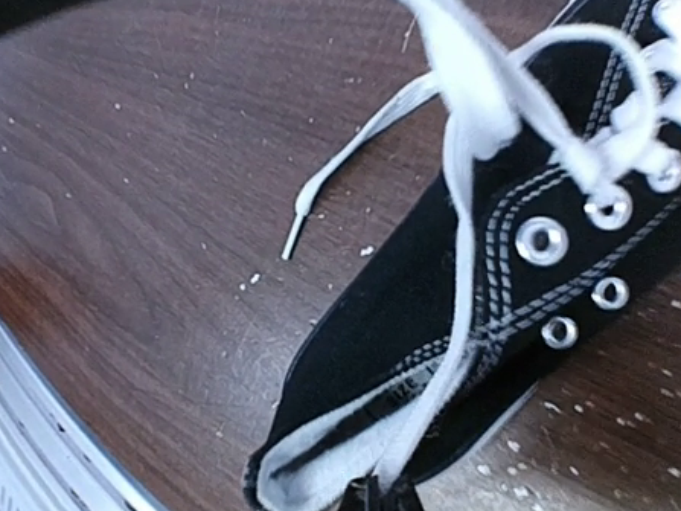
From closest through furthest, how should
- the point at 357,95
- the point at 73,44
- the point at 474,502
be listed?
1. the point at 474,502
2. the point at 357,95
3. the point at 73,44

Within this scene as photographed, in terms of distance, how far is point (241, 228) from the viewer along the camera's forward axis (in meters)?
0.216

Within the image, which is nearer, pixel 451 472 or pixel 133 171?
pixel 451 472

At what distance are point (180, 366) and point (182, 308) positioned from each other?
1.04 inches

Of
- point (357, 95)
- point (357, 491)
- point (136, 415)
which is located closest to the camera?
point (357, 491)

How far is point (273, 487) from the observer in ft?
0.386

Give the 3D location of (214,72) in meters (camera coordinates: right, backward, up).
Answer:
(-0.062, -0.235, 0.088)

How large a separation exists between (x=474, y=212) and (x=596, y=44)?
0.074 meters

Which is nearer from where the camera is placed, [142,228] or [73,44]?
[142,228]

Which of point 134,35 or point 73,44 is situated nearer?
point 134,35

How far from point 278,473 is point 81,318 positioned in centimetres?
19.2

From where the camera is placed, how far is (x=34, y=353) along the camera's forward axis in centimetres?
28.3

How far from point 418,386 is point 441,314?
0.018 metres

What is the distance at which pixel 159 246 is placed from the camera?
0.238 meters

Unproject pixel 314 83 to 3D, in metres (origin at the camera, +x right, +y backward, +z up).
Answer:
(-0.011, -0.208, 0.072)

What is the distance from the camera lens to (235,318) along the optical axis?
0.213m

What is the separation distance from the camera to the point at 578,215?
99 millimetres

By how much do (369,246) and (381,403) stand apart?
76mm

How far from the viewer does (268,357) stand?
0.204m

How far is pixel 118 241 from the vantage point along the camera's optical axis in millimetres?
253

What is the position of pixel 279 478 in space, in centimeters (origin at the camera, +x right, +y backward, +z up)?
(-1.5, -11.9, -5.5)

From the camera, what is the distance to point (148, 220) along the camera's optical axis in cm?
24.3

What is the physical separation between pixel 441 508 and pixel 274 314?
0.319 feet
